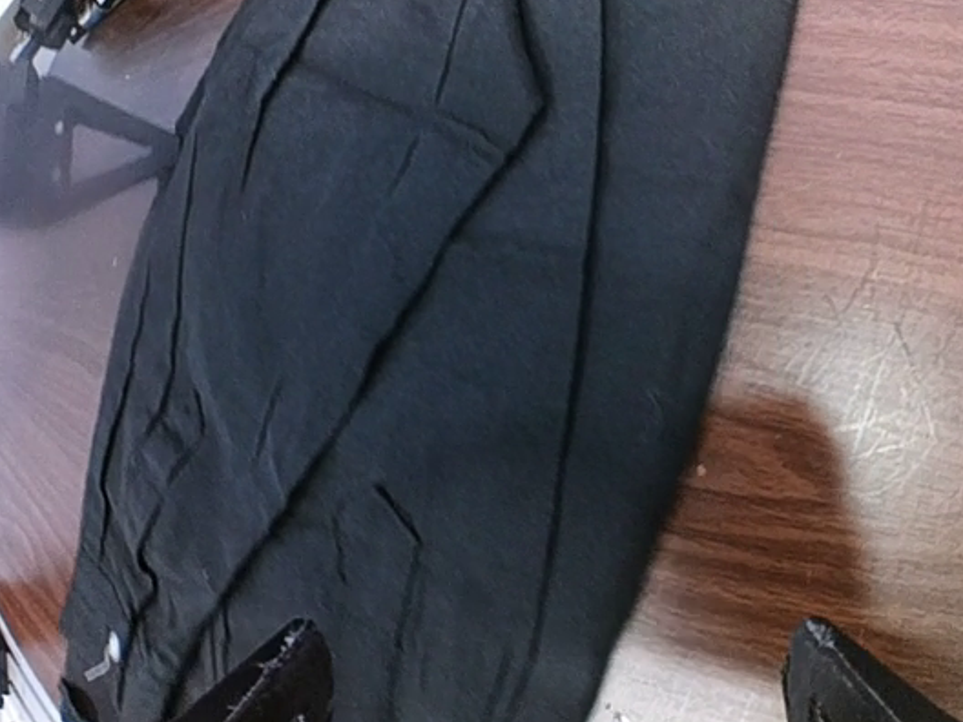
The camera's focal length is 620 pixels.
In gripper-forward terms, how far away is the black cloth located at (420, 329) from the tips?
0.094 metres
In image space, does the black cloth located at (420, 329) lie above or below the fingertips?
above
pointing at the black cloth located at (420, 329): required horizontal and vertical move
left: 0.038 metres; up: 0.020 metres
